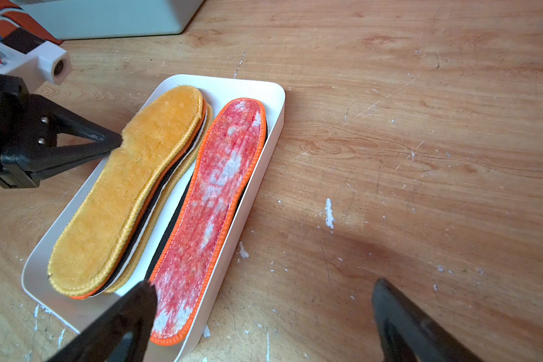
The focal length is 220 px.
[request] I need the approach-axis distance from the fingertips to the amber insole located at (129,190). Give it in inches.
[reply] 5.4
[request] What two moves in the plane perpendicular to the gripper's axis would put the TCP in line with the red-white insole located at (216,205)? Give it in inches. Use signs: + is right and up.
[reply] -1.8, -1.6
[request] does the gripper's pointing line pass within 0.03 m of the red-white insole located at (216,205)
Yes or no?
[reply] No.
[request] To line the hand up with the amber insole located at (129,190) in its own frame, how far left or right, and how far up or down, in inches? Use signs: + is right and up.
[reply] -5.6, -1.7
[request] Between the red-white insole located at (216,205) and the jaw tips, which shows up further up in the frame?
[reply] The red-white insole located at (216,205).
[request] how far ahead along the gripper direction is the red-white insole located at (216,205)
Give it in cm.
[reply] 11.4
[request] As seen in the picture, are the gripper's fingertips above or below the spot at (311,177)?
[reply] Below.
